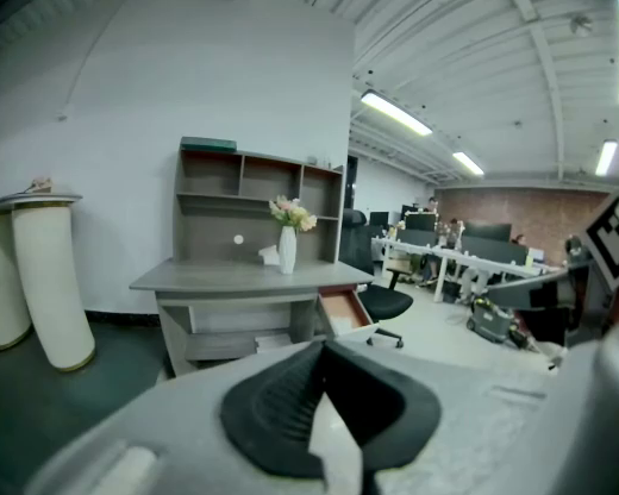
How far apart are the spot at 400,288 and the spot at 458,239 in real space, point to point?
1.20m.
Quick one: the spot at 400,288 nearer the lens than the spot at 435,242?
No.
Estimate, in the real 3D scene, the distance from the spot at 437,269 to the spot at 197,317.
3.30m.
